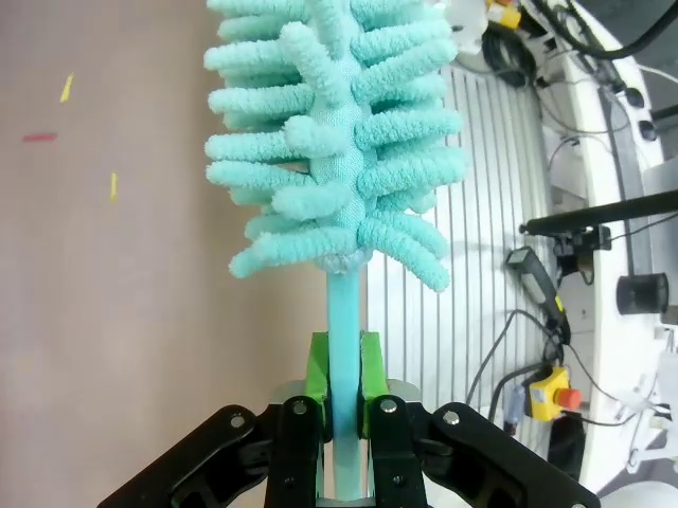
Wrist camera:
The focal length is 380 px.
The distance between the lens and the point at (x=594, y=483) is 22.5 in.
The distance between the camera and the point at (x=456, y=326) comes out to 22.0 in.
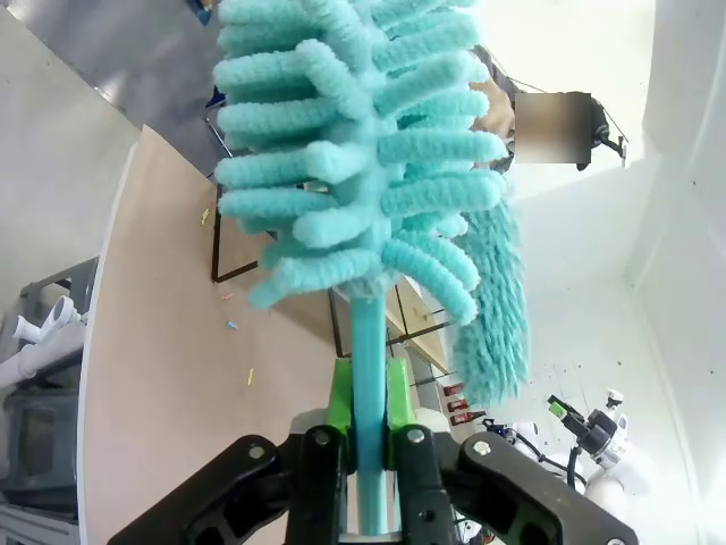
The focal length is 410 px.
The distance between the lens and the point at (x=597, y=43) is 70.7 in.
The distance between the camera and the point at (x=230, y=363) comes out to 21.2 in.
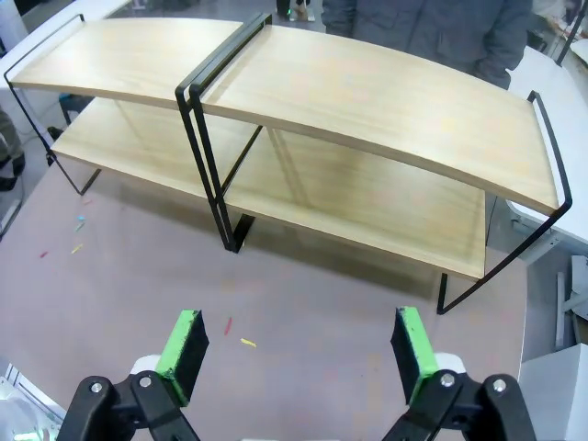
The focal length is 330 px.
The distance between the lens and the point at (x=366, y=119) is 12.1 in.
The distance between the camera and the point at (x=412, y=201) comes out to 18.9 in.
